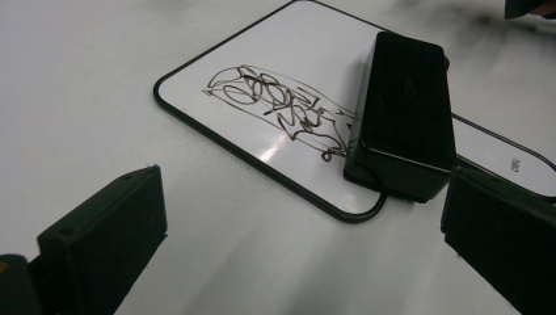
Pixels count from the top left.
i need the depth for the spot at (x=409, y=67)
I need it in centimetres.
I'd say 18.3 centimetres.
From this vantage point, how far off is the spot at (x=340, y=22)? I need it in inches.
It's roughly 10.8 inches from the lens.
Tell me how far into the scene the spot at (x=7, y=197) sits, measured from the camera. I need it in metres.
Around 0.135 metres.
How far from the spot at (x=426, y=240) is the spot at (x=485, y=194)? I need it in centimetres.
That's roughly 8.3 centimetres.
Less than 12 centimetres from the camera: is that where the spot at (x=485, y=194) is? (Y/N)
Y
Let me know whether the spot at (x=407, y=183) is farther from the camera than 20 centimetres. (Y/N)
N
